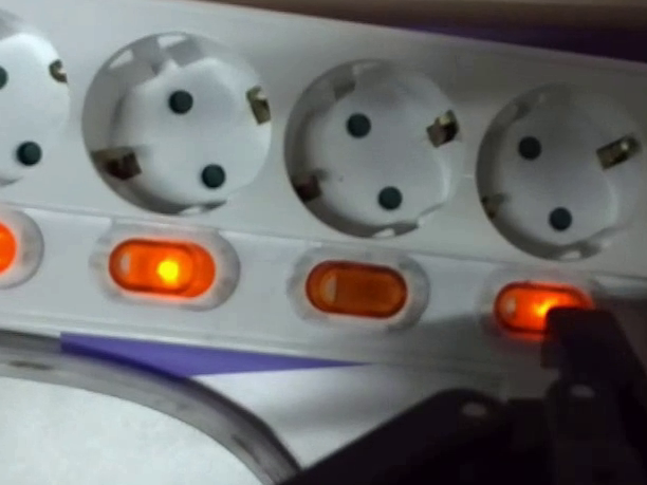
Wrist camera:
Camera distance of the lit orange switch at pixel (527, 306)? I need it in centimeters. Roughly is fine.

17

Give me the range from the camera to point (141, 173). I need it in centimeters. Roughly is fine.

19

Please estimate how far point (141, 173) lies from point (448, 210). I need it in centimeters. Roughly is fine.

7

